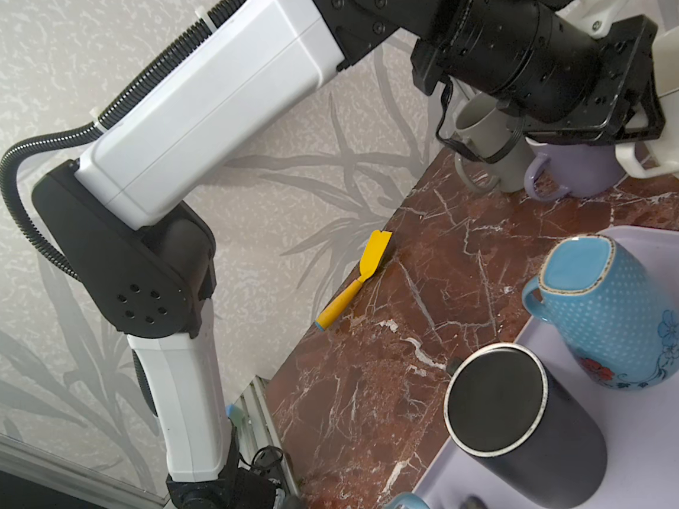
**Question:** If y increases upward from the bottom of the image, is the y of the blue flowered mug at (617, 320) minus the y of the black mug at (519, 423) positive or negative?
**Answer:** positive

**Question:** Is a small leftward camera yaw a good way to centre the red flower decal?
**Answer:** no

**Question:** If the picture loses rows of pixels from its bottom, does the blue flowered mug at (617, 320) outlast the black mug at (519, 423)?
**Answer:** yes

